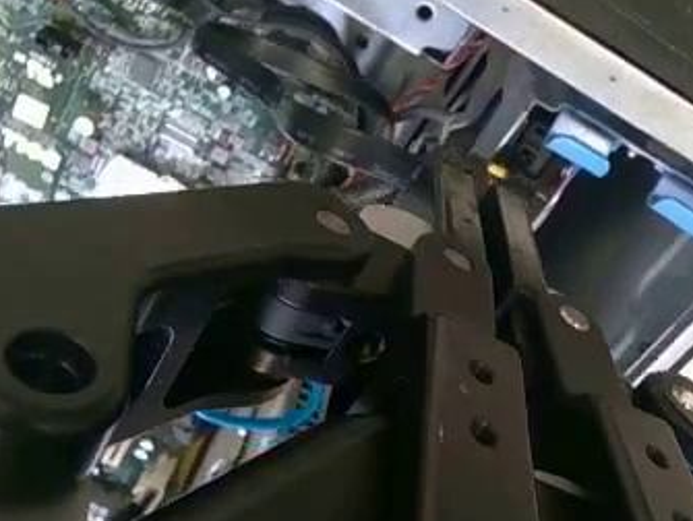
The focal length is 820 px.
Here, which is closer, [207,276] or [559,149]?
[207,276]

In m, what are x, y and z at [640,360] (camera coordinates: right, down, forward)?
(0.083, 0.028, 0.224)

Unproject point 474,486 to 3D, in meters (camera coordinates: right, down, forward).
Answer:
(0.012, 0.021, 0.077)

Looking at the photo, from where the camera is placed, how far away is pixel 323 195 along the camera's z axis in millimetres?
119

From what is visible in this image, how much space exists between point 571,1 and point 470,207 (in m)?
0.055

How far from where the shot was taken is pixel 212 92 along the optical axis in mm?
353

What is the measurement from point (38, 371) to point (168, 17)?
0.944 ft

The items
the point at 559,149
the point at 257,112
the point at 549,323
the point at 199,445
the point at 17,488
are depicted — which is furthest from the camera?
the point at 199,445

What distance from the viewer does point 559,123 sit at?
19.6 centimetres

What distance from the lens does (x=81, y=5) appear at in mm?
342

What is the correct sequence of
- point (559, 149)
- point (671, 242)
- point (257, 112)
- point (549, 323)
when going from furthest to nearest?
point (257, 112), point (671, 242), point (559, 149), point (549, 323)

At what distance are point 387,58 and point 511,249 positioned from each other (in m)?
0.219

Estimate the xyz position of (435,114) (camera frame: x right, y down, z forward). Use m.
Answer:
(0.027, -0.045, 0.249)

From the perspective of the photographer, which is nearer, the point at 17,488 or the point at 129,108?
the point at 17,488

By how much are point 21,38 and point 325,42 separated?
5.06 inches

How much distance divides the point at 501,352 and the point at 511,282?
0.116 feet

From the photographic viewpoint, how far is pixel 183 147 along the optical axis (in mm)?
369

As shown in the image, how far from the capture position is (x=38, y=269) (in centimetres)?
8.2

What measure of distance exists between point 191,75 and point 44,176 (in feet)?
0.296

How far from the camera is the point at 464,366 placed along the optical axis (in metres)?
0.093

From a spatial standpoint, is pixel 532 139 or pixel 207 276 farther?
pixel 532 139

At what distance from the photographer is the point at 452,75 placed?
0.254m

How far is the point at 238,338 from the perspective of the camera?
0.362 feet
